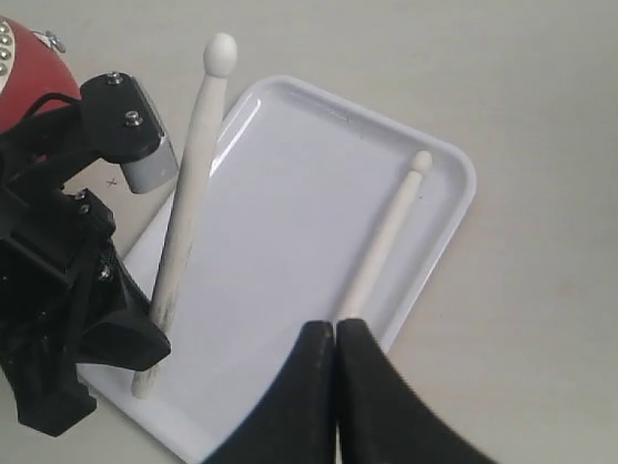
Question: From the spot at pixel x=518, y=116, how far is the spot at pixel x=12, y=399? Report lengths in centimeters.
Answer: Close to 40.4cm.

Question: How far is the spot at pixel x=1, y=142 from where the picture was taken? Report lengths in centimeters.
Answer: The camera is 25.9cm from the spot at pixel x=1, y=142.

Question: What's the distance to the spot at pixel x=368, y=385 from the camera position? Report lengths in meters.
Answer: 0.088m from the camera.

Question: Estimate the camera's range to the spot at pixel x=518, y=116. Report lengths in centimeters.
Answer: Approximately 37.0cm.

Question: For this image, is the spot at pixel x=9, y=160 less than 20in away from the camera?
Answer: yep

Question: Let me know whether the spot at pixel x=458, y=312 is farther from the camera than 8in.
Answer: yep

